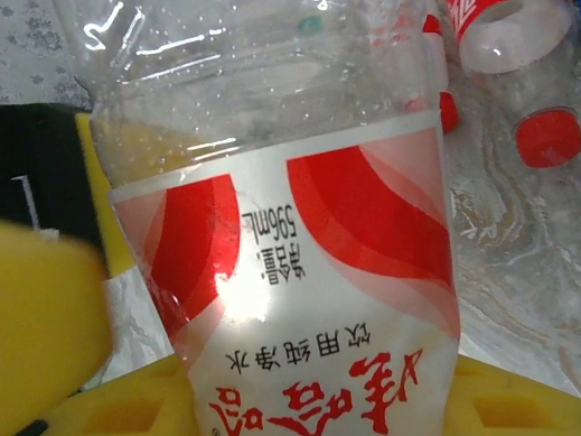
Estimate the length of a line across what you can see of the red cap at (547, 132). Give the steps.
Actual size ~ 3.0 cm
Edges: (542, 110), (555, 165)
Apparent size = sqrt((555 - 542)**2 + (165 - 110)**2) = 57 px
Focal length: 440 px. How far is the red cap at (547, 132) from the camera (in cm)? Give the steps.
Distance = focal length * actual size / apparent size = 440 * 3.0 / 57 = 23.2 cm
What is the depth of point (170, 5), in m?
0.073
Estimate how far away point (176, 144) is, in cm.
6.7
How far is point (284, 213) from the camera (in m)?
0.060
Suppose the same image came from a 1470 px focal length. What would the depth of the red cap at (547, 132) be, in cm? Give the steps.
Distance = focal length * actual size / apparent size = 1470 * 3.0 / 57 = 77.4 cm
